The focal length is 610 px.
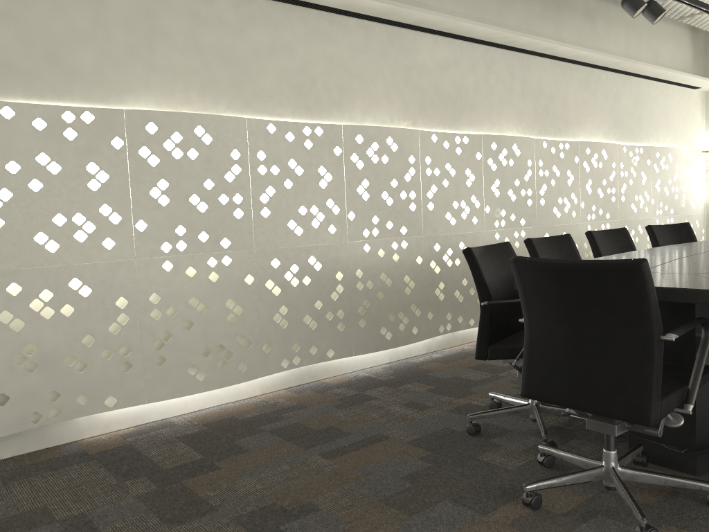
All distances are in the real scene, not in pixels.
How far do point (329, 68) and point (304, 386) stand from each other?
1.75 m

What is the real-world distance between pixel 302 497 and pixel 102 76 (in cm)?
193

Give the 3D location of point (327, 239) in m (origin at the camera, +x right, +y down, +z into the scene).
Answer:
(-0.14, -0.14, 3.34)

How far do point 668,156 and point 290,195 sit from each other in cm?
443

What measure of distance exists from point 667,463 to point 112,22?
2790mm

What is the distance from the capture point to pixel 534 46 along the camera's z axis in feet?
14.1

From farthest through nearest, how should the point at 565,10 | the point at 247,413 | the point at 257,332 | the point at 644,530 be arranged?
1. the point at 565,10
2. the point at 257,332
3. the point at 247,413
4. the point at 644,530

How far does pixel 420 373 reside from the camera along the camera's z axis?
3.47m

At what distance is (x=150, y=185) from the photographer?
2.74 meters

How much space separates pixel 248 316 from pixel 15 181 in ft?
3.90

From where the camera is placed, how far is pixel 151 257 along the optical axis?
2.76m

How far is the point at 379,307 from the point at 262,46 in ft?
5.16

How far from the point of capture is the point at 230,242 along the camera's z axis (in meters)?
3.01

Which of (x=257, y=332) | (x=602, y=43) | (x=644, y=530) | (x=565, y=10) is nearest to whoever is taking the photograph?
(x=644, y=530)

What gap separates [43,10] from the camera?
2.50 metres

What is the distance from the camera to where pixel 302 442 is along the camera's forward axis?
2.47 meters

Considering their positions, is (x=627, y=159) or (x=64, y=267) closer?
(x=64, y=267)

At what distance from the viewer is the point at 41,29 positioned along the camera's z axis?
249cm

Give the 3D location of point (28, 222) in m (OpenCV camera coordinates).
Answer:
(-1.29, -0.17, 2.43)

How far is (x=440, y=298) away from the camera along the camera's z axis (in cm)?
402

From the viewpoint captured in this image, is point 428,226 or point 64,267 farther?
point 428,226

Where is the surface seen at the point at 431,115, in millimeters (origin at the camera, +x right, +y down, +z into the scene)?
(488, -960, 3914)

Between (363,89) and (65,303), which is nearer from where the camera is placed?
(65,303)
